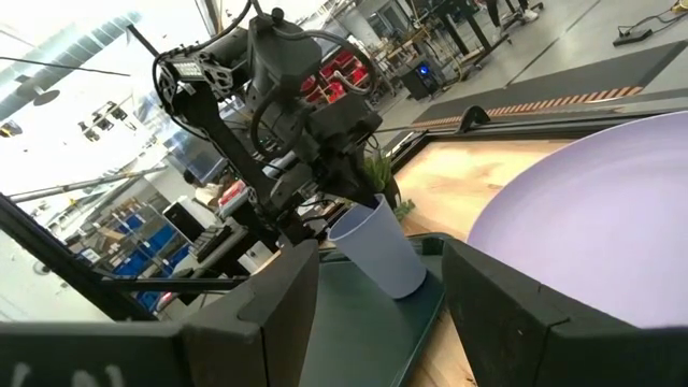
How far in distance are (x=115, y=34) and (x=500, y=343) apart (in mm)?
5285

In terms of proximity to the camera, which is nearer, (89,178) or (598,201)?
(598,201)

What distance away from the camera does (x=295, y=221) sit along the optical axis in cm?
78.4

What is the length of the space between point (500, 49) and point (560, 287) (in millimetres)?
5812

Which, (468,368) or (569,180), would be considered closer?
(468,368)

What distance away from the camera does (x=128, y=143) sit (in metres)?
4.506

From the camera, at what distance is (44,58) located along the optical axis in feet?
12.567

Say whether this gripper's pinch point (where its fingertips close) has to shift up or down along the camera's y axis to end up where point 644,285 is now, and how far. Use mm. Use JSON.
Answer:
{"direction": "down", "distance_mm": 45}

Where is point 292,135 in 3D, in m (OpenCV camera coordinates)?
(-0.065, -0.073, 0.421)

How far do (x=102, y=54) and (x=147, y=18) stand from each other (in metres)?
0.694

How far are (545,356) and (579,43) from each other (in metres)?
4.425

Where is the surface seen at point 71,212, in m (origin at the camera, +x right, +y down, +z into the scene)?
(-3.458, 0.198, 4.306)

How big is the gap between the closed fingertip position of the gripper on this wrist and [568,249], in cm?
28.0

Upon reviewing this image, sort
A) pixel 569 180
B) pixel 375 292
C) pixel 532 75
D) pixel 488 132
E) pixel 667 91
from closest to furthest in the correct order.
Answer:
pixel 569 180 → pixel 375 292 → pixel 488 132 → pixel 667 91 → pixel 532 75

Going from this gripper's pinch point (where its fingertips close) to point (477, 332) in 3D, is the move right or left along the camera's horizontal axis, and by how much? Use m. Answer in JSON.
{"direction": "right", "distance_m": 0.020}

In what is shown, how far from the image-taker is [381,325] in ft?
1.315

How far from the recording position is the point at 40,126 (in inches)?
157.31

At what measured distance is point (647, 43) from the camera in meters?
2.628

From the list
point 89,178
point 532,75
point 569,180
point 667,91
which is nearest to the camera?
point 569,180

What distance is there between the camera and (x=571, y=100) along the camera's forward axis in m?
2.714

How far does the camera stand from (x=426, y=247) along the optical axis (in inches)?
18.00

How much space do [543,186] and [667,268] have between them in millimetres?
159

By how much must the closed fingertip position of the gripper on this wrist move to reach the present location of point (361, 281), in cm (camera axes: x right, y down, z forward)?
(1.1, 10.6, 40.3)

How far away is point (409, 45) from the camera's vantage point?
18.303ft

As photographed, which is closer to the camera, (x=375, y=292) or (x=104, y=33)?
(x=375, y=292)

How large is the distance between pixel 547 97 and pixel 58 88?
522.0 cm

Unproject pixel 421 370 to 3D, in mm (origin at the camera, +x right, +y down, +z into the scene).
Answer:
(68, 158, 315)
